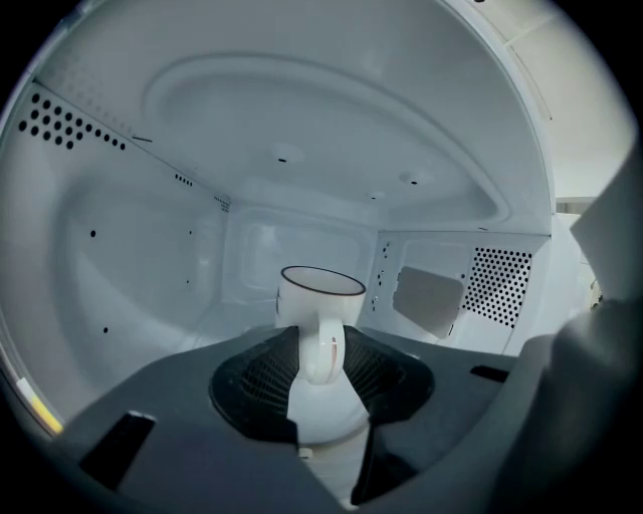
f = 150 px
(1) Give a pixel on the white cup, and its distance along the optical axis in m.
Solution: (319, 299), 0.102 m
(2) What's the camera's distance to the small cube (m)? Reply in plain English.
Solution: I don't see the small cube anywhere in the frame.
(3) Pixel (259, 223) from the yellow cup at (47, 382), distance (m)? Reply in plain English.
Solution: There isn't a yellow cup in this view.
